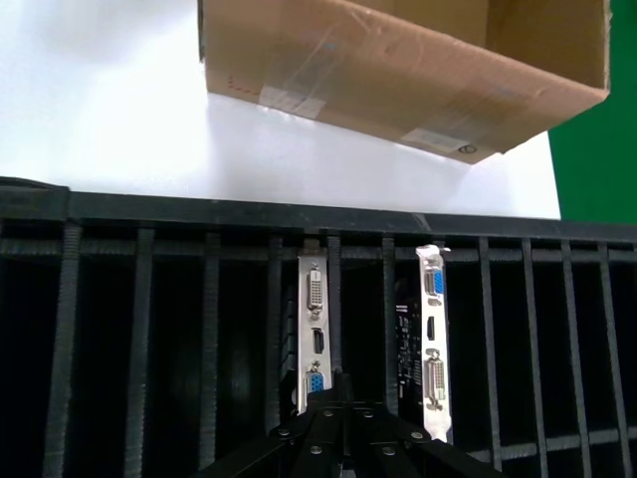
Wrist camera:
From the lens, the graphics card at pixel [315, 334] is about 24.8 cm away.
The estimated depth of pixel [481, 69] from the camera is 28.6 cm.
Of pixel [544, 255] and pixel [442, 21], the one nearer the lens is pixel [544, 255].
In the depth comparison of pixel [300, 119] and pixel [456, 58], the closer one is pixel [456, 58].
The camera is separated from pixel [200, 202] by 23.1 cm.
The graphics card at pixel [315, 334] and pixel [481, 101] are 23.5 cm apart.
